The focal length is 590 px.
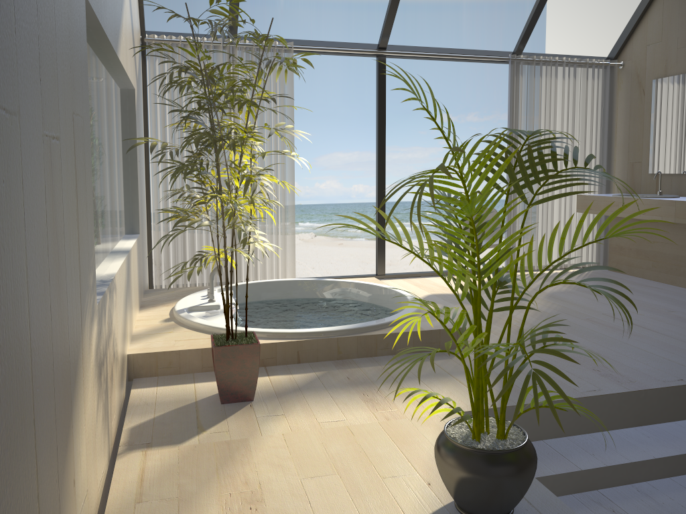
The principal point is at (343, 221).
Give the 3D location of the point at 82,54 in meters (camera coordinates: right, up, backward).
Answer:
(-0.76, 0.49, -1.74)

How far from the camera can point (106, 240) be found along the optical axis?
257 cm

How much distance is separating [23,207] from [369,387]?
2041mm

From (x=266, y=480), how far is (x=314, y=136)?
553 inches

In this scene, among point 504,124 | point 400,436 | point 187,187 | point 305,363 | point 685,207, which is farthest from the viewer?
point 504,124

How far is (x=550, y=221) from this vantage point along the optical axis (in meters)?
5.86

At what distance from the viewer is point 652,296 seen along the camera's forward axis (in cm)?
475

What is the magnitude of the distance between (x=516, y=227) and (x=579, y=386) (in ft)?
10.2

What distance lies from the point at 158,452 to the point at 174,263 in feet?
9.64

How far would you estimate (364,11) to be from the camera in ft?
51.0

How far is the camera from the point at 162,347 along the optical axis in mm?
2997

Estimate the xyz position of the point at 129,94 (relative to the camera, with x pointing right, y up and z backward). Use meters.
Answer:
(-1.42, 0.84, -3.94)

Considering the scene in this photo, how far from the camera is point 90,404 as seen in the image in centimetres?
172

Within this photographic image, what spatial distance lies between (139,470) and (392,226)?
1.23m

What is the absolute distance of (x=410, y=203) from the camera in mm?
16061

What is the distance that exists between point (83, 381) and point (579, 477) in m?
1.89

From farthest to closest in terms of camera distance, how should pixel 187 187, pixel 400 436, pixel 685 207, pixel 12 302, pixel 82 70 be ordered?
1. pixel 685 207
2. pixel 187 187
3. pixel 400 436
4. pixel 82 70
5. pixel 12 302

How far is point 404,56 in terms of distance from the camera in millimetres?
5418

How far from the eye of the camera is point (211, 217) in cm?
502

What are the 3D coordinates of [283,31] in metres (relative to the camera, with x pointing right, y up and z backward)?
(-1.54, 4.88, -15.26)

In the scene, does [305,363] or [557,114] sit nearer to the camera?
[305,363]

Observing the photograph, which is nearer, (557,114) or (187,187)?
(187,187)

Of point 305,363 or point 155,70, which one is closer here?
point 305,363
